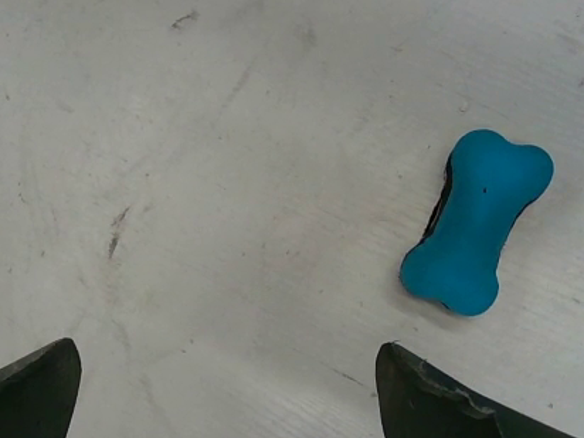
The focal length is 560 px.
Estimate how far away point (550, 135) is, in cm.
23.3
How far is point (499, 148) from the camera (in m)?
0.22
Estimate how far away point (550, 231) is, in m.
0.23
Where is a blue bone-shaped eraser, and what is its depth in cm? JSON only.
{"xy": [476, 221], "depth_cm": 22.1}
